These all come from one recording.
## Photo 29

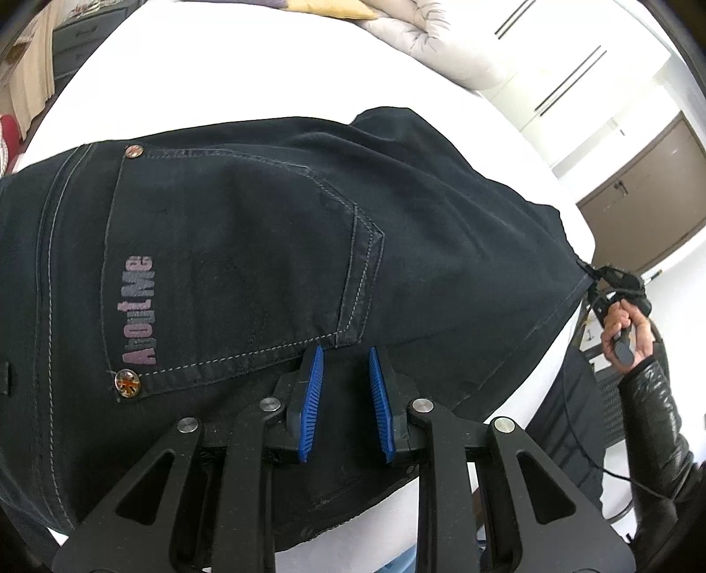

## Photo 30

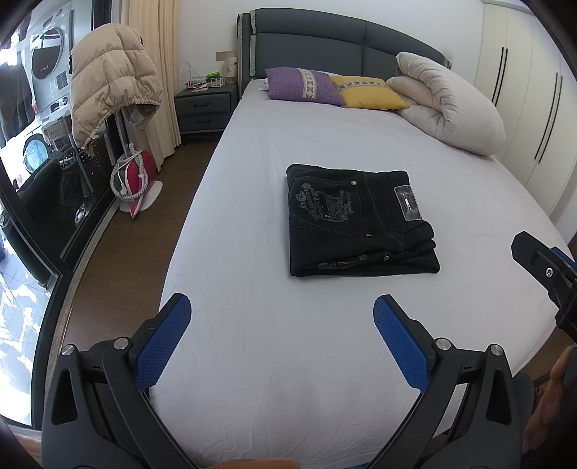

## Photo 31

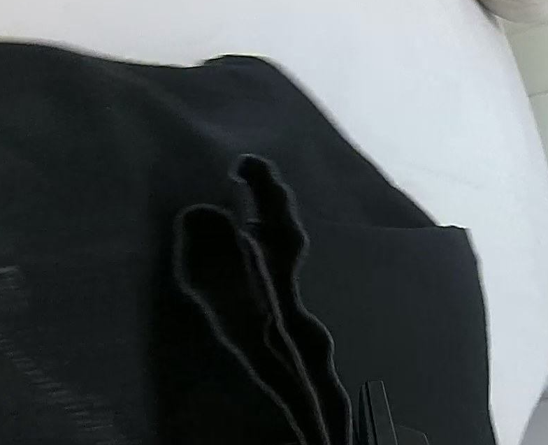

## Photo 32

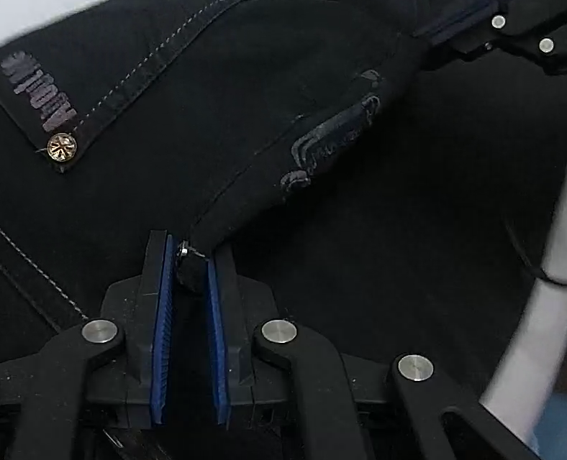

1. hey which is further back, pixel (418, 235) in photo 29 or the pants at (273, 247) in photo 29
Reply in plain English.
Pixel (418, 235) in photo 29 is further.
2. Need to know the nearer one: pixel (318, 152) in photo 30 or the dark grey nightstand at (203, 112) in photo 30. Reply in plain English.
The nearer one is pixel (318, 152) in photo 30.
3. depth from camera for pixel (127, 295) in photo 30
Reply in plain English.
The camera is 94.5 centimetres from pixel (127, 295) in photo 30.
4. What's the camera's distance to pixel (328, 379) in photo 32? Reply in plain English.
I'd estimate 7.8 centimetres.
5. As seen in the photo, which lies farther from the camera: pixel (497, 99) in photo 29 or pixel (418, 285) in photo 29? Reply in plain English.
The more distant is pixel (497, 99) in photo 29.
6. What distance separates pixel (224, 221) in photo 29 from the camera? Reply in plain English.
Depth: 12.8 centimetres.
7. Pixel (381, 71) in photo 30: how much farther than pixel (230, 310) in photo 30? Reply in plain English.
137.2 centimetres farther.
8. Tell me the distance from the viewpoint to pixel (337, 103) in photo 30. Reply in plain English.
Close to 105.2 centimetres.
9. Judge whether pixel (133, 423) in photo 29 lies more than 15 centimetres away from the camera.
no
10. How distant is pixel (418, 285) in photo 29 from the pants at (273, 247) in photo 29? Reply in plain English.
About 9.0 centimetres apart.
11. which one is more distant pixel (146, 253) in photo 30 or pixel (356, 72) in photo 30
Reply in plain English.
That would be pixel (356, 72) in photo 30.
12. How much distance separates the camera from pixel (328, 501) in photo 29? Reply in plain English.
That's 9.4 centimetres.
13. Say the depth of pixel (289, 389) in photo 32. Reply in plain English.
I'd estimate 8.0 centimetres.
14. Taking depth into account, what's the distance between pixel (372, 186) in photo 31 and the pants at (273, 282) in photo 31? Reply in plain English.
Just about 11.2 centimetres.
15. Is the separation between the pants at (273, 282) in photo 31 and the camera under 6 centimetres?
no
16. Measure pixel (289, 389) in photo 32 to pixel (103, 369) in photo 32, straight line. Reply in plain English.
Somewhere around 3.5 centimetres.
